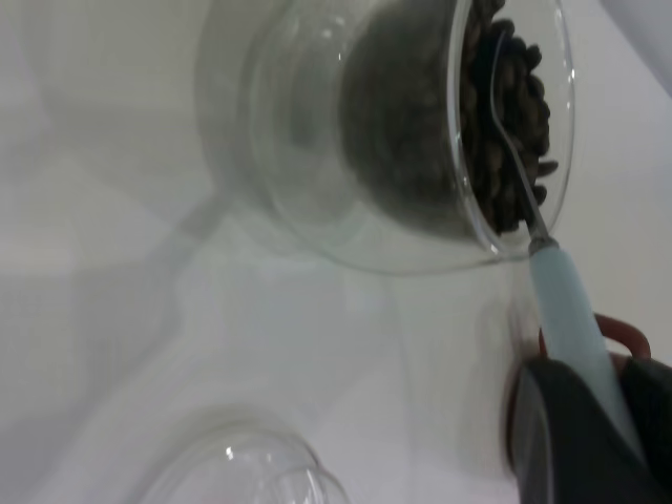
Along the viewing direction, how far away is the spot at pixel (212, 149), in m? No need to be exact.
The spot at pixel (212, 149) sits about 0.19 m away.

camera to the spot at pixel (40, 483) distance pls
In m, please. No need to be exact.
The spot at pixel (40, 483) sits about 0.16 m away.

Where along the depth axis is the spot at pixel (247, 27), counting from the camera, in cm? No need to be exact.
Roughly 20 cm from the viewpoint.

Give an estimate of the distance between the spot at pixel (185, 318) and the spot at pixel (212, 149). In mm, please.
51 mm or so.

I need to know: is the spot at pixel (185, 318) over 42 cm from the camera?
no

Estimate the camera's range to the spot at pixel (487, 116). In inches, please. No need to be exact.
Around 7 in.

